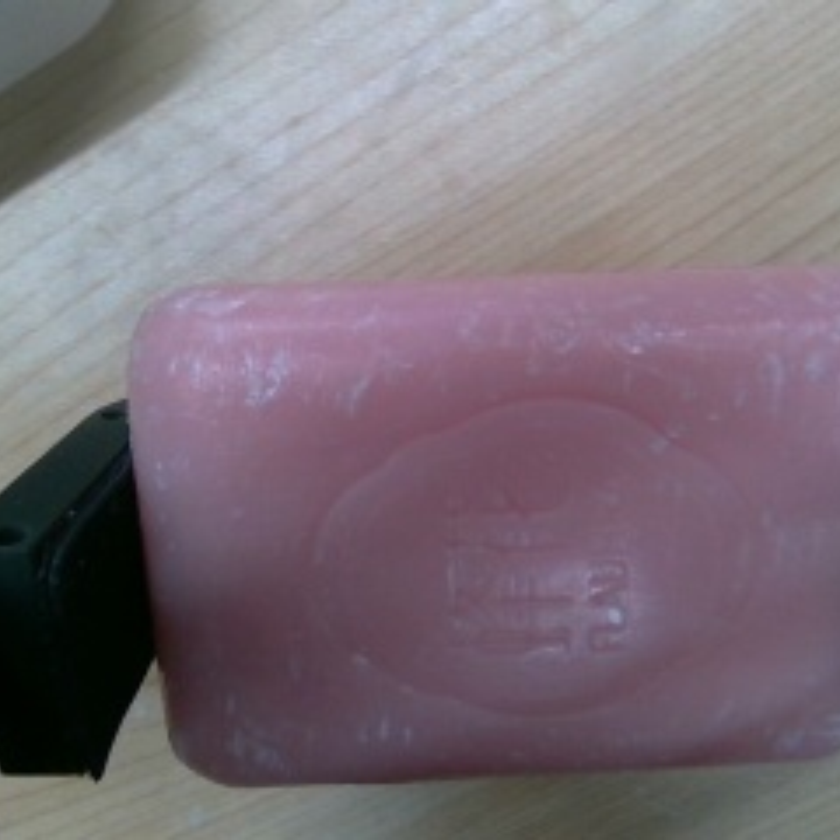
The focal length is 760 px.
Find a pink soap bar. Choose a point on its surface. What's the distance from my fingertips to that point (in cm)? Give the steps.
Where the fingertips would meet: pixel (495, 433), depth ≈ 11.2 cm
Pink soap bar: pixel (523, 498), depth ≈ 6.5 cm
Forward = object depth - fingertip depth = 6.5 - 11.2 = -4.7 cm
Right of the fingertips ≈ -0.2 cm
Down from the fingertips ≈ 0.5 cm
Distance = sqrt(forward^2 + right^2 + down^2) = sqrt((-4.7)^2 + (-0.2)^2 + 0.5^2) = 4.7 cm
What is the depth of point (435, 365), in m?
0.062
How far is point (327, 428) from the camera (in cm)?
6.3
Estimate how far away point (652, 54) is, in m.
0.108
